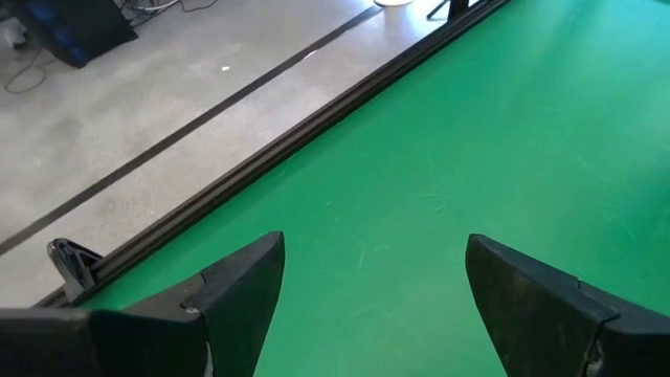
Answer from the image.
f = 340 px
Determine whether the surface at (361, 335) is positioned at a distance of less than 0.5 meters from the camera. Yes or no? yes
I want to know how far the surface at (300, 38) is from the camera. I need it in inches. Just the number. 81
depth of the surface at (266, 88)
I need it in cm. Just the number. 183
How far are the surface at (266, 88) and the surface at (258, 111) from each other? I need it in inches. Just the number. 7
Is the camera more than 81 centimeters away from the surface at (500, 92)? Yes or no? no
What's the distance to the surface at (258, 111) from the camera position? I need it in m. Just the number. 1.74
